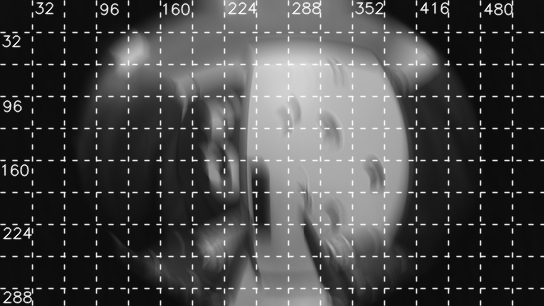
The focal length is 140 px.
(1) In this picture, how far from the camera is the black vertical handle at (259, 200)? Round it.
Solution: approx. 21 centimeters
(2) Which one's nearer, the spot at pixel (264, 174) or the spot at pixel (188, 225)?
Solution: the spot at pixel (264, 174)
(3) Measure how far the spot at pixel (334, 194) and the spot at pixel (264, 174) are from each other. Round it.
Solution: approx. 12 centimeters
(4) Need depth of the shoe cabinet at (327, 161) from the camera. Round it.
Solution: approx. 22 centimeters
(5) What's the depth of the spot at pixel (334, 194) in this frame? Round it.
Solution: approx. 22 centimeters
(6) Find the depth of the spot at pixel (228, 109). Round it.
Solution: approx. 82 centimeters
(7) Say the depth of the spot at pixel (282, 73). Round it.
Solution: approx. 24 centimeters
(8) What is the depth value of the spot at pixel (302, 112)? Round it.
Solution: approx. 23 centimeters
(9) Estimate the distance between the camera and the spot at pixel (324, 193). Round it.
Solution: approx. 22 centimeters
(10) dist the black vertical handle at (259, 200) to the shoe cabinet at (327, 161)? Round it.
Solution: approx. 13 centimeters
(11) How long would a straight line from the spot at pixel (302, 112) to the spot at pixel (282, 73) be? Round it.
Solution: approx. 12 centimeters
